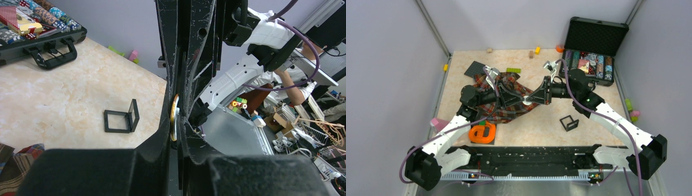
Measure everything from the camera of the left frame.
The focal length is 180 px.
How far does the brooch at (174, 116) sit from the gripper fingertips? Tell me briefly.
Distance from the fingertips to the brooch at (174, 116): 0.4 centimeters.

